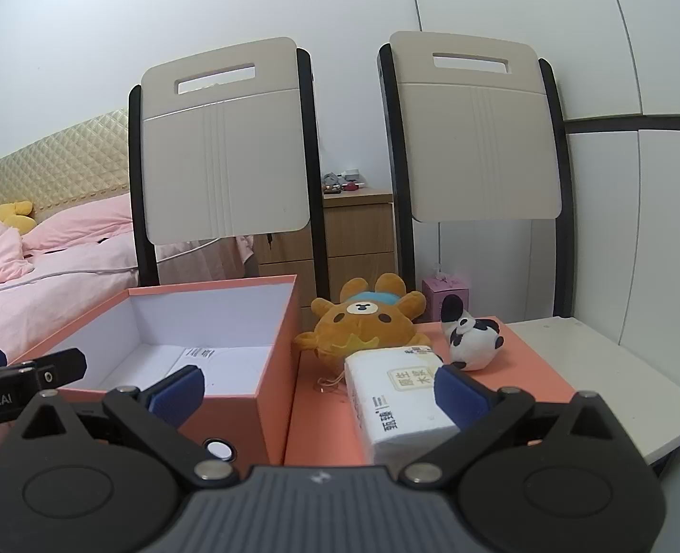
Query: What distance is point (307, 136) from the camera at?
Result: Approximately 527 mm.
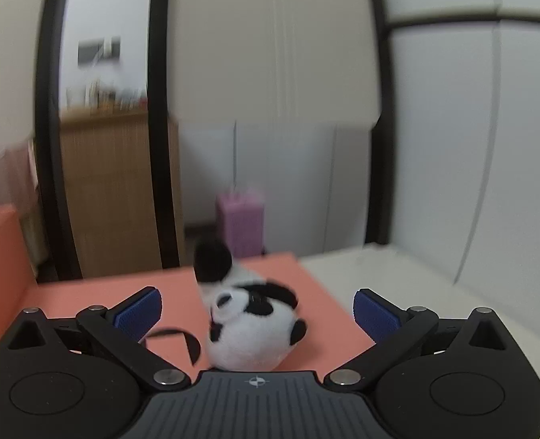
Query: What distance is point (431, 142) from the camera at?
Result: Approximately 359 mm.
